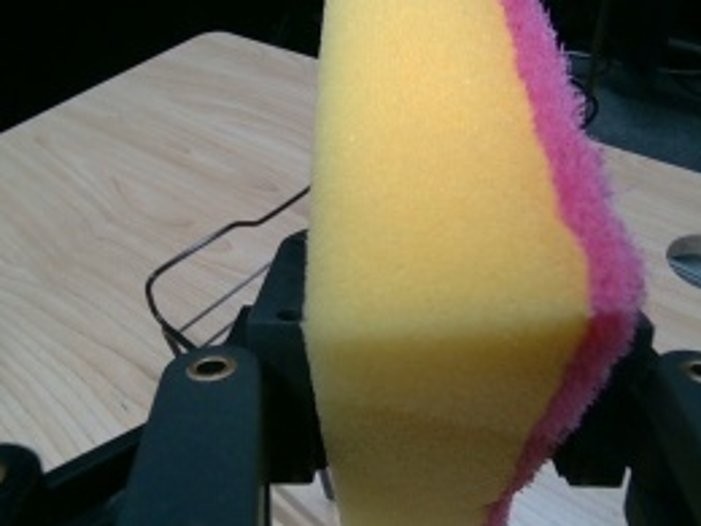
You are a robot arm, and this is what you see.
### Of pixel 694,295 and pixel 370,443, which is a longer way from the camera? Return JSON.
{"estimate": "pixel 694,295"}

### Which one is farther, camera-wise: pixel 346,459 or pixel 128,120? Return JSON.
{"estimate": "pixel 128,120"}

### How far is pixel 529,49 from me, looking through this camera, in m? Roughly is fine. Return JSON.
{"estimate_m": 0.06}

### depth of pixel 265,438
I need it in m. Roughly is fine. Return JSON.
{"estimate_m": 0.07}

### What's the 3D distance pixel 346,459 to pixel 128,120, in m? Roughly is fine. Return JSON.
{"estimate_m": 0.52}

### does pixel 66,513 exceed 0.14m in distance from the camera
Return JSON.
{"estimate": false}

### How far is it from pixel 694,295 over to pixel 66,513, in m? Roughly is fine. Return JSON.
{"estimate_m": 0.34}

